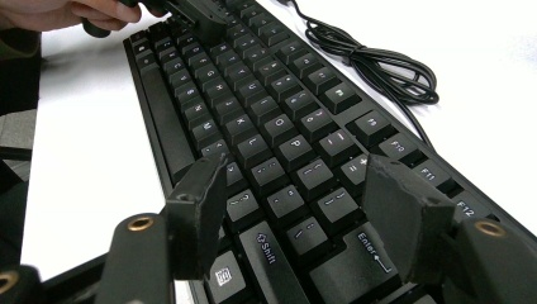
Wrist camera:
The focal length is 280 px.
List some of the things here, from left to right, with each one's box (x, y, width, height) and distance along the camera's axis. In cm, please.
1. black computer keyboard: [124, 1, 399, 303], 15.5 cm
2. coiled black cable: [289, 0, 150, 149], 19.0 cm

